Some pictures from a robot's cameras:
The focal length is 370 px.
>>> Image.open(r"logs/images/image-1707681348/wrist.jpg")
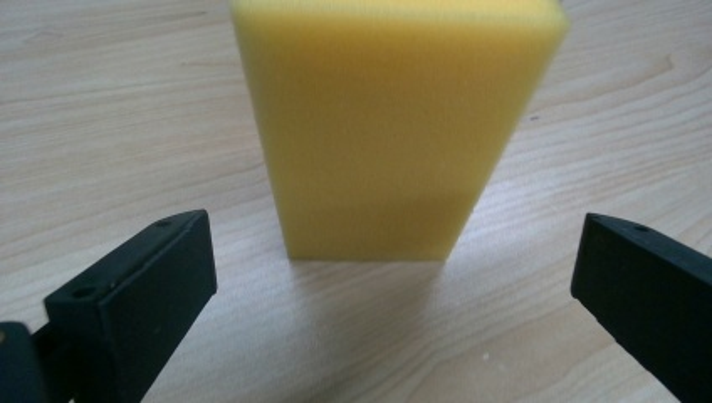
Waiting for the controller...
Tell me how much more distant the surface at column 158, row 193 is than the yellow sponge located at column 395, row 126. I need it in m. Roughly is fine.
The surface at column 158, row 193 sits 0.08 meters further back.
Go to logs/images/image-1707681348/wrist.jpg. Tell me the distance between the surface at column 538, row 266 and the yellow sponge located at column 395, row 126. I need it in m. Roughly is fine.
0.11 meters
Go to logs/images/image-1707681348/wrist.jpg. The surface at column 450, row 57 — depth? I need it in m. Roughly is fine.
0.08 meters from the camera.
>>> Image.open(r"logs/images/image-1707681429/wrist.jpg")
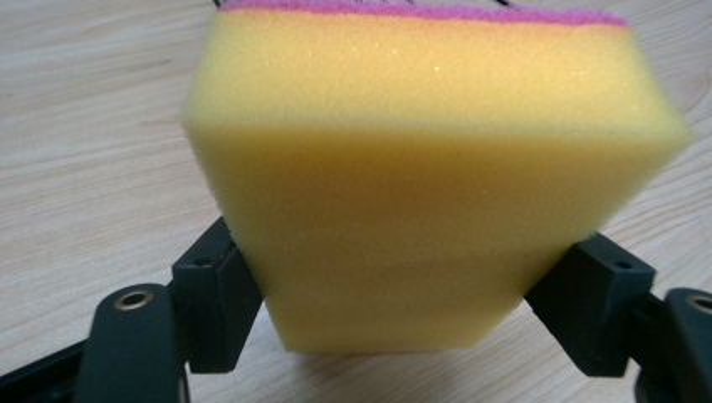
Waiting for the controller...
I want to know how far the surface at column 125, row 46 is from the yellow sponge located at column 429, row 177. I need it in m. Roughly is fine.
~0.29 meters
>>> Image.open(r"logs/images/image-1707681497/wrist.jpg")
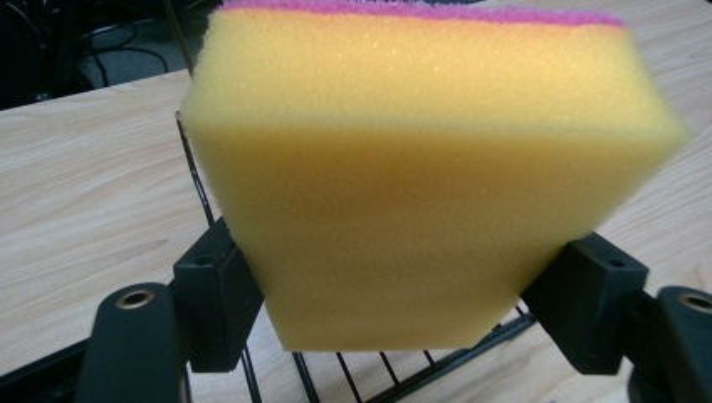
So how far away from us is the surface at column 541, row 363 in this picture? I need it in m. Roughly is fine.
Close to 0.19 meters.
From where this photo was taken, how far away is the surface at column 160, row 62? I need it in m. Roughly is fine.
Somewhere near 1.46 meters.
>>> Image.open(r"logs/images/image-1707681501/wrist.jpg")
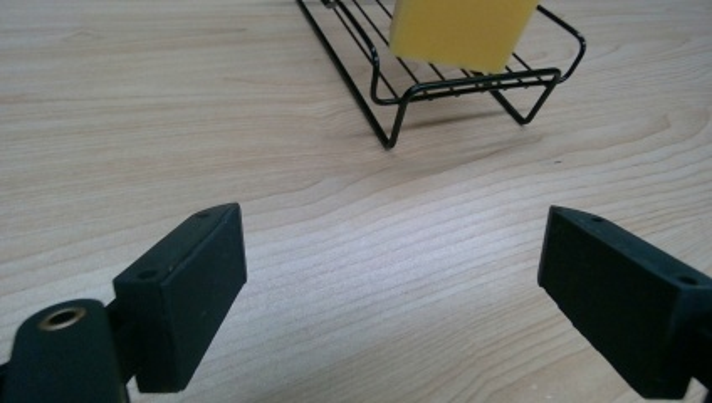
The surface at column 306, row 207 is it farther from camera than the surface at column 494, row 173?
No
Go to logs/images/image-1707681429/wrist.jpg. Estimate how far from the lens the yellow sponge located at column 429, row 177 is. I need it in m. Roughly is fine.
Somewhere near 0.05 meters.
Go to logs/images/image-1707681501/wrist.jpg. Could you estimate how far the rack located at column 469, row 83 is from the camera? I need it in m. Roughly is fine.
Somewhere near 0.19 meters.
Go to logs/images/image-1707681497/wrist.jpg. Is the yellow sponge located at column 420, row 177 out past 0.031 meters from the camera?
Yes
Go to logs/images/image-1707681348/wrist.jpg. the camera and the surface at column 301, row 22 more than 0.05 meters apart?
Yes
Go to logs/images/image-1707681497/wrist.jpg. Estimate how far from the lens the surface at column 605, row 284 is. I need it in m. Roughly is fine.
Roughly 0.06 meters.
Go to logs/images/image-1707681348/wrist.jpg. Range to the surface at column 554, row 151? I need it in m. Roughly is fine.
Estimated at 0.20 meters.
